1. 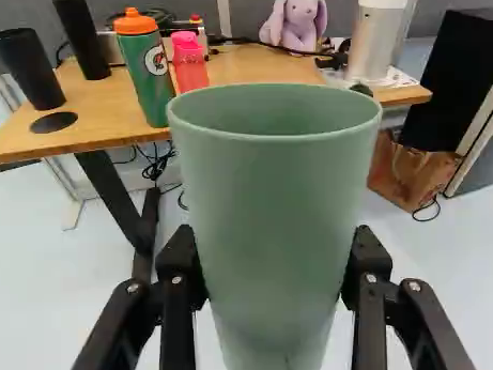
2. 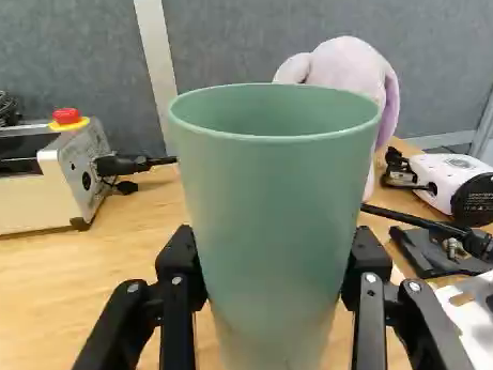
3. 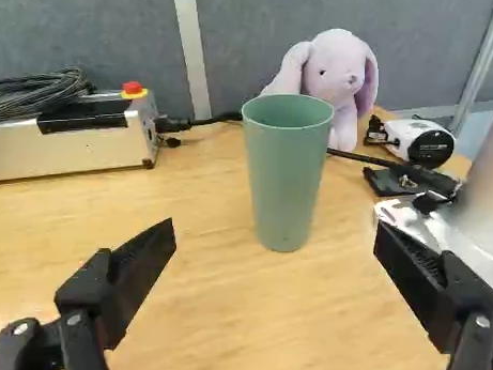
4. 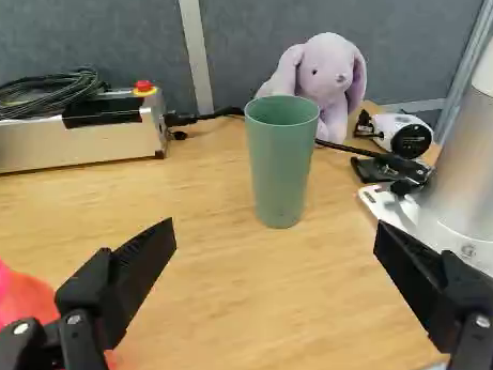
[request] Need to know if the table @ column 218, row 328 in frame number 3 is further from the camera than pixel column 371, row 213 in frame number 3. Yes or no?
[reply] No
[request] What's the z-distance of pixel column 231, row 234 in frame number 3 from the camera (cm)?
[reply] ~34.8 centimeters
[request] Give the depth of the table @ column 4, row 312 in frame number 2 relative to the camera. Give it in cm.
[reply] ~25.9 centimeters
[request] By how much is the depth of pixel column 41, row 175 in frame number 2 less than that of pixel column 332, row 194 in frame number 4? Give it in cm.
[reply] 11.7 centimeters
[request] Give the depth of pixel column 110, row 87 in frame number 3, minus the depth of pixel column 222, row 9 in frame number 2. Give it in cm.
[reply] 16.9 centimeters
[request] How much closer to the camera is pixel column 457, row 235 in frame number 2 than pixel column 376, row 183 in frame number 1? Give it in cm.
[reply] 100.5 centimeters
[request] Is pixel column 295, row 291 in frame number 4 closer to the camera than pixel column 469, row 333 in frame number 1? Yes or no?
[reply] Yes
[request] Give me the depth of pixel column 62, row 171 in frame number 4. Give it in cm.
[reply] ~51.8 centimeters
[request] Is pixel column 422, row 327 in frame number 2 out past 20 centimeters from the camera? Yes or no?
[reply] No
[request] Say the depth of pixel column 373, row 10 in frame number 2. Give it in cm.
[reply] ~45.8 centimeters
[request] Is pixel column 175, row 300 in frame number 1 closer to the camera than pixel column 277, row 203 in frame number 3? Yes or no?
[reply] Yes
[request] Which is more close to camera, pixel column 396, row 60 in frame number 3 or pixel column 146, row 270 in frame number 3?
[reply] Pixel column 146, row 270 in frame number 3
